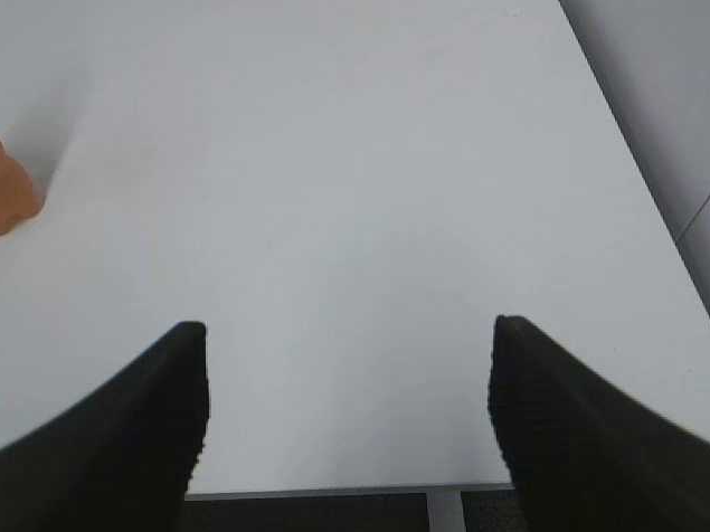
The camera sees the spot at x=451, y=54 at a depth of 0.575m.
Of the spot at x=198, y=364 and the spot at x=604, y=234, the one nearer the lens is the spot at x=198, y=364.
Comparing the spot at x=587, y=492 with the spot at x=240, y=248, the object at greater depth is the spot at x=240, y=248.
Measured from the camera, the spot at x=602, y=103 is 0.531m away.
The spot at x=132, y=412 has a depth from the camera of 0.085m.
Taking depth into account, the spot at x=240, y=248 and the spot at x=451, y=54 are 0.318m apart.
